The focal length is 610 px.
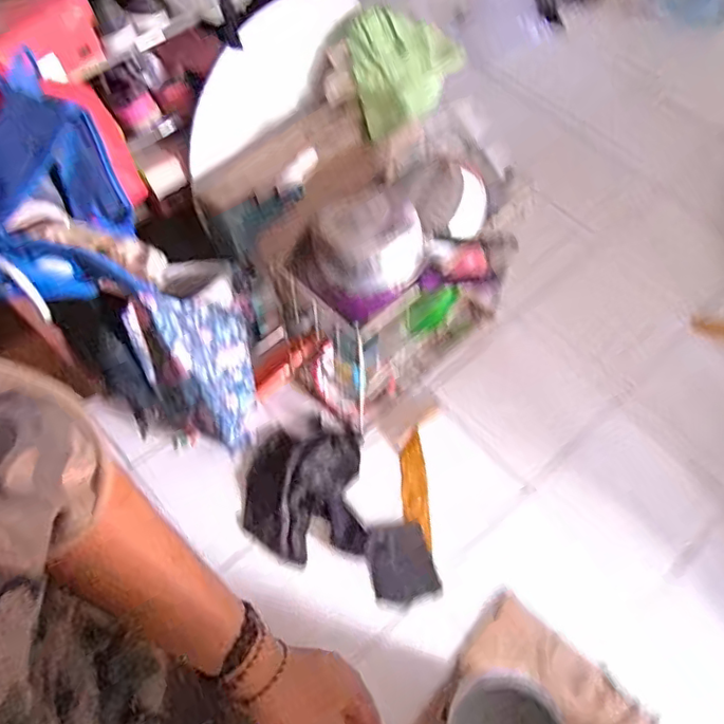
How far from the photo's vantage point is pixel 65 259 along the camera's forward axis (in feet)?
2.539

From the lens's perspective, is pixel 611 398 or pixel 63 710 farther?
pixel 611 398

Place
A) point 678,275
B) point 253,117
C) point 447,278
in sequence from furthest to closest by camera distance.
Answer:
point 678,275, point 253,117, point 447,278

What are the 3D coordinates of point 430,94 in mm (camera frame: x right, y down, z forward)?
(138, -539, 1226)

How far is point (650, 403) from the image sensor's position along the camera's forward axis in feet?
4.694

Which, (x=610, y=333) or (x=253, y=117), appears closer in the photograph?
(x=253, y=117)

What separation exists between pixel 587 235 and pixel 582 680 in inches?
41.54

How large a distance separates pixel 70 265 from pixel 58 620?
53.3 cm

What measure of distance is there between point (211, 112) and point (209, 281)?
13.03 inches

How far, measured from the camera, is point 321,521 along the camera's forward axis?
1264 mm

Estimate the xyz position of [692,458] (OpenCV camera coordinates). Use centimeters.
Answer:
(71.7, 20.8, 134.5)

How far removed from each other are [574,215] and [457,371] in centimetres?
56.9

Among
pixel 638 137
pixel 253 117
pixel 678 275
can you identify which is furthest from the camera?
pixel 638 137

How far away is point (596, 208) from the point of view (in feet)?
5.468

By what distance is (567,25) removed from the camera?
2.265 m

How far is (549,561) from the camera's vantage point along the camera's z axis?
125.1 centimetres

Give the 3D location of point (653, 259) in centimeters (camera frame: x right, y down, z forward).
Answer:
(77.4, -27.3, 163.4)

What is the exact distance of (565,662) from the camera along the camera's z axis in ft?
3.829

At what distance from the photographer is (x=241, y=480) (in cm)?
129.8

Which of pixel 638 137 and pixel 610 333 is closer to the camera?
pixel 610 333

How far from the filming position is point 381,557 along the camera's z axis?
4.053ft

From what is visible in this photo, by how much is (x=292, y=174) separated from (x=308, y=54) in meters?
0.285

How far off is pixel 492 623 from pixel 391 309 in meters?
0.645
